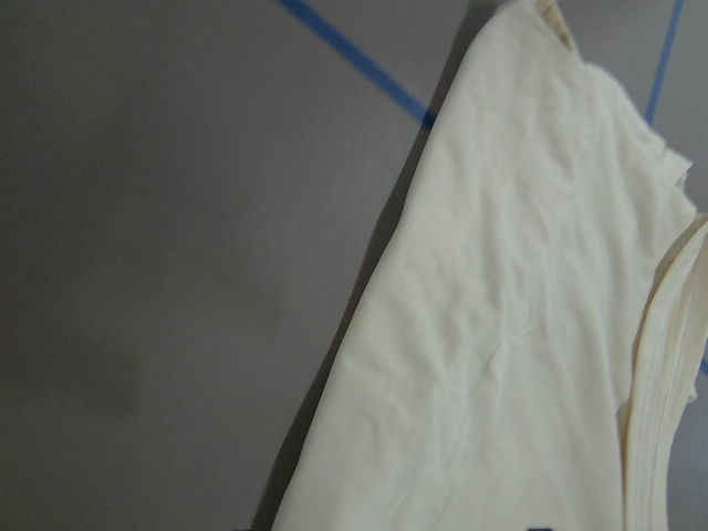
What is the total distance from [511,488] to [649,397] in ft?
0.47

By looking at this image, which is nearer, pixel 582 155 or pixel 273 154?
pixel 273 154

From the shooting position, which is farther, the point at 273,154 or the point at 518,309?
the point at 518,309

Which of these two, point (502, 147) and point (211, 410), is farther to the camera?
point (502, 147)

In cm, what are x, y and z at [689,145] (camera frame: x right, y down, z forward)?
(28.1, -10.3, 43.0)

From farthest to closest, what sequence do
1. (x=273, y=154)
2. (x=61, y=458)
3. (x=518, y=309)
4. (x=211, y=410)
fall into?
(x=518, y=309)
(x=273, y=154)
(x=211, y=410)
(x=61, y=458)

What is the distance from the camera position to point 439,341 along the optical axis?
10.13 inches

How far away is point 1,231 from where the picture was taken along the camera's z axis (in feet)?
0.56

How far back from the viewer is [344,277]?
24.1 centimetres

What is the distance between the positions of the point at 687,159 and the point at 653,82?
73 millimetres

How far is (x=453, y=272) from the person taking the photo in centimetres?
26.6

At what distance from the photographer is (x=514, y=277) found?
0.29 meters

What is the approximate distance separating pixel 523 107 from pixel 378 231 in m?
0.13

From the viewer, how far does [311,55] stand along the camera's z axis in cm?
23.9

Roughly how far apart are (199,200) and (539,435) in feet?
0.76

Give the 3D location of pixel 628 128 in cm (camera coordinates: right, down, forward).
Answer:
(20.2, -10.3, 37.9)

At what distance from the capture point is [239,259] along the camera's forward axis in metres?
0.21

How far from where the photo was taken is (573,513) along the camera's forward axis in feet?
1.03

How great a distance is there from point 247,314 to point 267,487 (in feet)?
0.24

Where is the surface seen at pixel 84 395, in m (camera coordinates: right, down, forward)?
(-0.096, 0.045, 0.182)

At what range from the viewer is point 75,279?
0.599 ft

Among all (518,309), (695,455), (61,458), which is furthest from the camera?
(695,455)

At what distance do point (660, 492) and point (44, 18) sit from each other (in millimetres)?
452
